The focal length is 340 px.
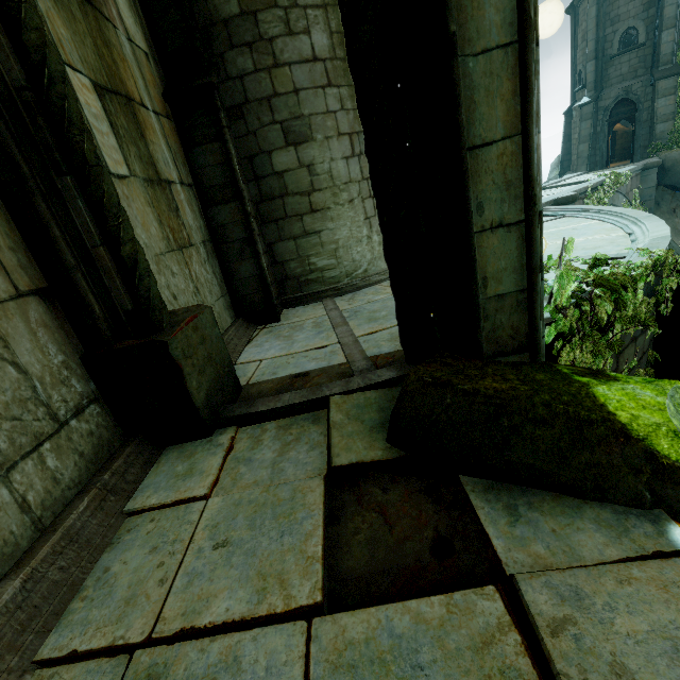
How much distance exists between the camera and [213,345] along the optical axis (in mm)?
3309

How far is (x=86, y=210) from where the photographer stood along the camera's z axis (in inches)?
96.0

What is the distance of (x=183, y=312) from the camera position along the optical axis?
11.4ft

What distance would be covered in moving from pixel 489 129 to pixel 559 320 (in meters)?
1.78

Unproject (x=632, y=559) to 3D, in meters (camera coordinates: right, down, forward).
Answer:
(1.20, 0.90, 1.40)

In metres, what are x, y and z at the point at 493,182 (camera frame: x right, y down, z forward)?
(1.02, -1.05, 2.25)

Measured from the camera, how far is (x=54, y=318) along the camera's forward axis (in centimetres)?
244

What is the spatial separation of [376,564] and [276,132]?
6.59m

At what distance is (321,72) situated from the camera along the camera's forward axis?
5918 mm

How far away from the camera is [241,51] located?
558 cm

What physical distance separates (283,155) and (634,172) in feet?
62.4

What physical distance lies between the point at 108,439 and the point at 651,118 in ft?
91.0

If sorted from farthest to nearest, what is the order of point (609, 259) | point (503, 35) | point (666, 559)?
point (609, 259), point (503, 35), point (666, 559)

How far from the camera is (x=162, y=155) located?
15.4 ft

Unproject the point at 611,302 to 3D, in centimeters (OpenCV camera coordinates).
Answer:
(255, -35, 319)

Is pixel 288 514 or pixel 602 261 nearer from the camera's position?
pixel 288 514

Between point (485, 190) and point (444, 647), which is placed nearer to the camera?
point (444, 647)

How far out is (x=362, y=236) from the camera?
697 cm

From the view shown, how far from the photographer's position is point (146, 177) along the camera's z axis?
13.6 ft

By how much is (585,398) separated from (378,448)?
1.24 m

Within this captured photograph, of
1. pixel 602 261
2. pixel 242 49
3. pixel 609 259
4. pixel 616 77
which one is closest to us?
pixel 602 261

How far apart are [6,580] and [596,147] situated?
94.8ft

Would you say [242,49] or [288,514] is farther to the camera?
[242,49]
